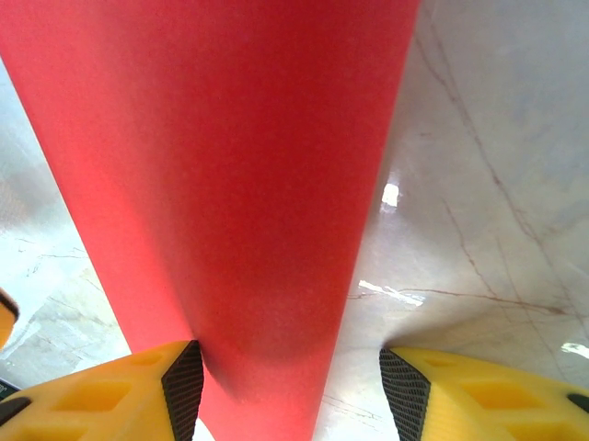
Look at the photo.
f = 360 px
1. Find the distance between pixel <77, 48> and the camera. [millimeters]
Roughly 67mm.
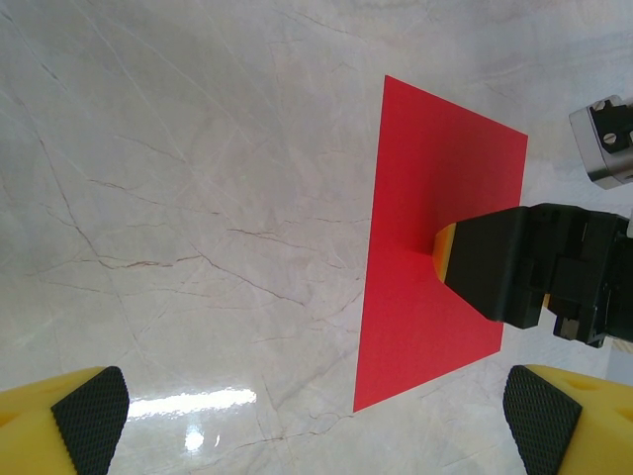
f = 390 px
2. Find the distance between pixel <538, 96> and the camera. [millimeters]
Roughly 333mm.
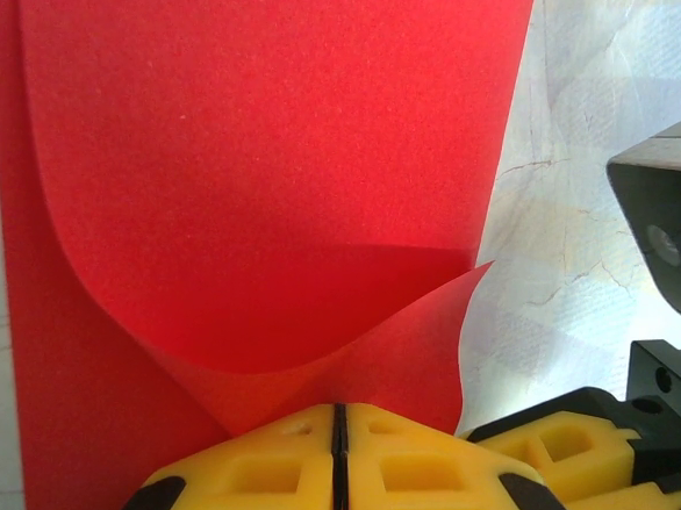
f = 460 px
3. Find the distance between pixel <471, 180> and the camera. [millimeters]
Roughly 103mm.
